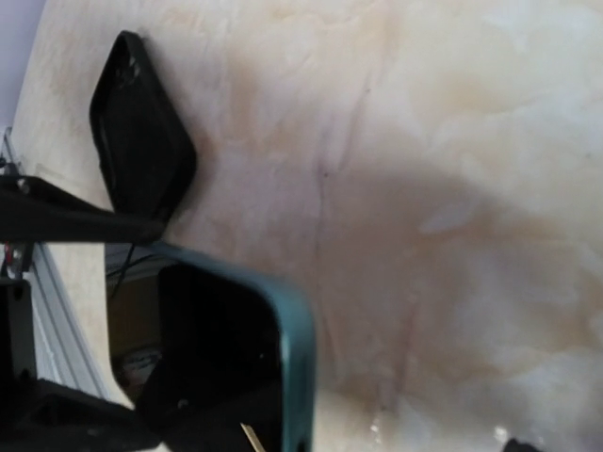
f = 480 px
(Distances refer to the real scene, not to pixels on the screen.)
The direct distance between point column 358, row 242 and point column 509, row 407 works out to 2.8 in.
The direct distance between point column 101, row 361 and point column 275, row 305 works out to 10.5 in.
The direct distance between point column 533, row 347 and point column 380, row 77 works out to 3.9 in.
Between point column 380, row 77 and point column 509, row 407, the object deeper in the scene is point column 380, row 77.
